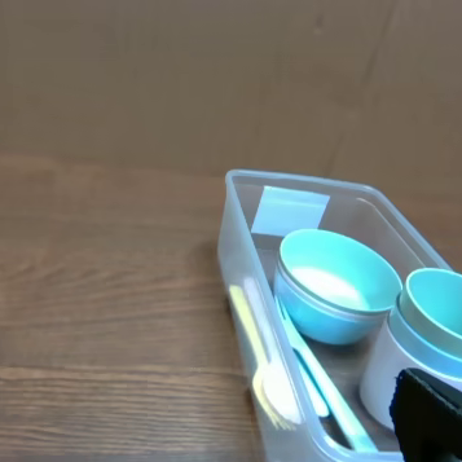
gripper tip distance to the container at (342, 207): 43.7 centimetres
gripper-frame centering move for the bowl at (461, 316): 20.9 centimetres right, then 12.6 centimetres down
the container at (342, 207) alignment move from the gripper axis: 17.6 centimetres right, then 11.5 centimetres down
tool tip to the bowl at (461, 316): 31.0 centimetres
